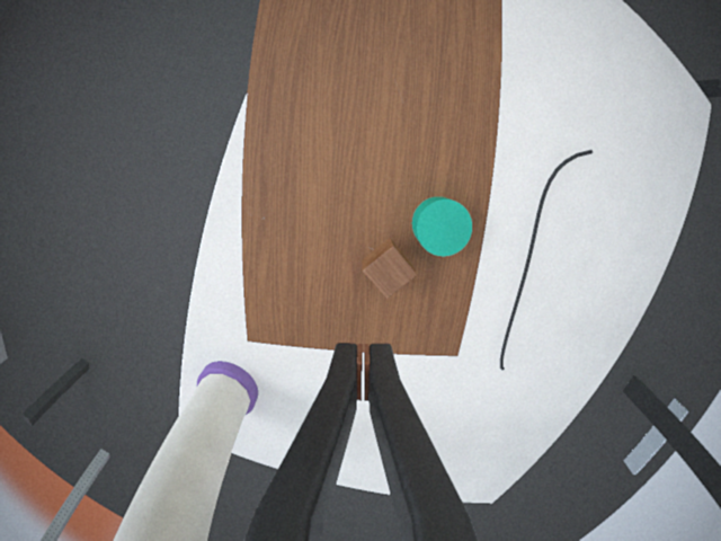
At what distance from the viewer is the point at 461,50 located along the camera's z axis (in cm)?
27.6

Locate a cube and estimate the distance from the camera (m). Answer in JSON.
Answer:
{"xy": [388, 268], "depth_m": 0.314}

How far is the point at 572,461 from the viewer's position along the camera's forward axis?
1803 millimetres

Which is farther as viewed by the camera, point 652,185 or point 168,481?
point 652,185

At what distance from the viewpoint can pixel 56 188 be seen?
3.720 ft

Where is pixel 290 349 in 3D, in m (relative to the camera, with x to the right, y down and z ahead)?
(-0.090, 0.101, 0.392)

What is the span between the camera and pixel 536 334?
1.274ft

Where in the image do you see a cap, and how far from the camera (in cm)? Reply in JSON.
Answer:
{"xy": [442, 225], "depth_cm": 30.9}

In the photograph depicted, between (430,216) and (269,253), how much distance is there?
180 millimetres

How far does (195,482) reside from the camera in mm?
216

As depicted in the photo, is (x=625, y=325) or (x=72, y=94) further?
(x=72, y=94)

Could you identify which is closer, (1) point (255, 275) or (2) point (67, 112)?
(1) point (255, 275)

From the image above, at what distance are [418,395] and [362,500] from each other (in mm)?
2024

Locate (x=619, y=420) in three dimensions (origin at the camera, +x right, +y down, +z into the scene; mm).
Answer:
(1985, 1155, 1687)

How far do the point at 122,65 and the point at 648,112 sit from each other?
1811 mm

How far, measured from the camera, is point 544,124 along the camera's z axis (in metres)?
0.301

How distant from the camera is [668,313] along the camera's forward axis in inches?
54.89

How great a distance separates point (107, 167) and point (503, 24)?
1.620 m

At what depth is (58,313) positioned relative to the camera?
4.515ft
